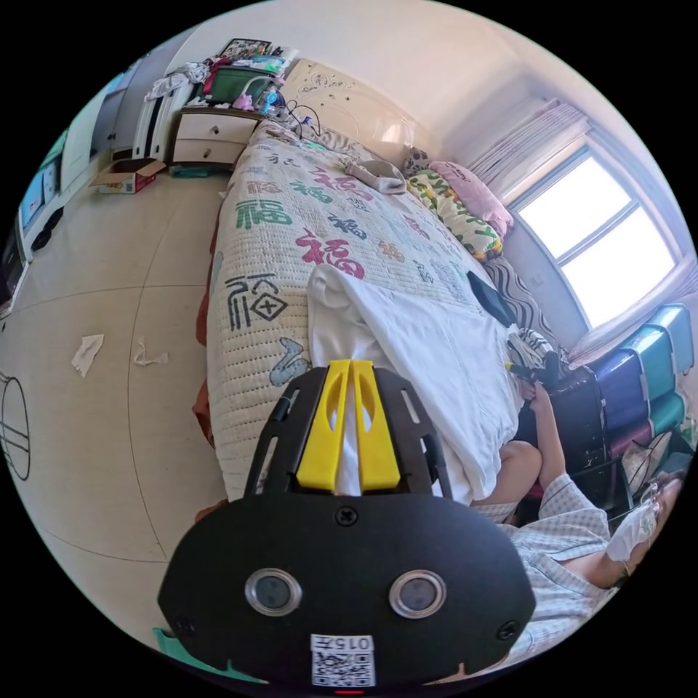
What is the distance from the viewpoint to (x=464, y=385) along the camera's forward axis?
1.071 feet

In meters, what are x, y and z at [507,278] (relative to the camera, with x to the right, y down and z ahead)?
(1.216, -0.602, 1.244)

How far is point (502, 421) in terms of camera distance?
349 mm

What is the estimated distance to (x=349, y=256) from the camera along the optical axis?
12.99 inches

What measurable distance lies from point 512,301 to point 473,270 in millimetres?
627

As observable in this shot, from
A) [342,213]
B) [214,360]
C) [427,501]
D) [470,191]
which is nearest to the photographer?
[427,501]

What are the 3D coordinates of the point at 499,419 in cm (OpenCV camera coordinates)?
(30.4, 13.2, 34.2)

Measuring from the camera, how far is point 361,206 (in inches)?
18.88

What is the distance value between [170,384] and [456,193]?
215.2cm

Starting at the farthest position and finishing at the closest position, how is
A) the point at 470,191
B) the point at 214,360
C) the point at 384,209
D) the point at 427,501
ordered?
1. the point at 470,191
2. the point at 384,209
3. the point at 214,360
4. the point at 427,501

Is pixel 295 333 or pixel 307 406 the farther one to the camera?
pixel 295 333

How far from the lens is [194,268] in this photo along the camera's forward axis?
0.631 m

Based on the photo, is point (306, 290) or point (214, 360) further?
point (306, 290)

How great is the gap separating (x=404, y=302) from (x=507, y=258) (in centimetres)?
184.4

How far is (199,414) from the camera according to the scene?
1.125ft

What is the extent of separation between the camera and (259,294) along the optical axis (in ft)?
0.684

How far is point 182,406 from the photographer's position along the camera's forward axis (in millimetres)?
463

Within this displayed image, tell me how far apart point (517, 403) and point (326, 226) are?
0.758m

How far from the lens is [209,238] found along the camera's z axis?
2.338ft

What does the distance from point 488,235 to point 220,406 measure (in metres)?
1.773

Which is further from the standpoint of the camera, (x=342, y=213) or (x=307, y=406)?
(x=342, y=213)

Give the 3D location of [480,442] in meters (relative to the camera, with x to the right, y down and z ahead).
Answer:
(0.204, 0.136, 0.265)

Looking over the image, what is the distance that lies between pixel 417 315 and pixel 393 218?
0.457 meters
